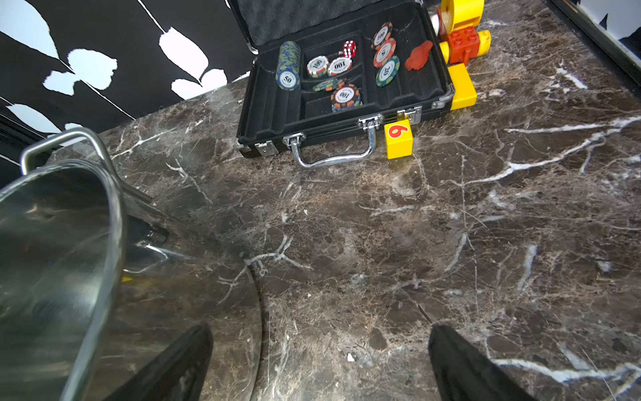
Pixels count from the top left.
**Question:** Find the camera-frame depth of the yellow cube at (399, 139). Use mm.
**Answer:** Its depth is about 250 millimetres.

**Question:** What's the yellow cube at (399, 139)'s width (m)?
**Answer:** Around 0.029 metres across.

